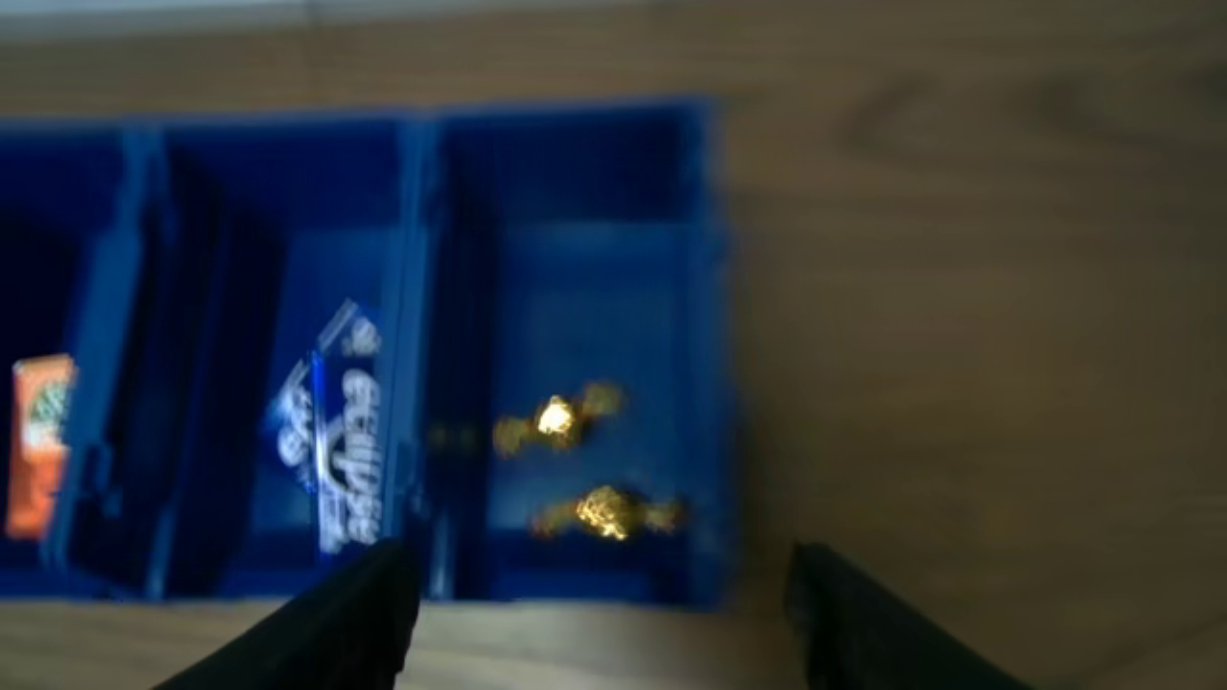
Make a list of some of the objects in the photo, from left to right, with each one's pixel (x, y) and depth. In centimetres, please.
- orange packet: [39, 453]; 21.2 cm
- blue plastic bin: [71, 202]; 24.3 cm
- blue plastic bin: [267, 227]; 26.8 cm
- blue eclipse gum pack: [288, 428]; 24.7 cm
- blue eclipse gum pack: [347, 405]; 23.1 cm
- gold wrapped candy: [560, 424]; 25.3 cm
- blue plastic bin: [578, 246]; 27.6 cm
- gold wrapped candy: [606, 512]; 24.5 cm

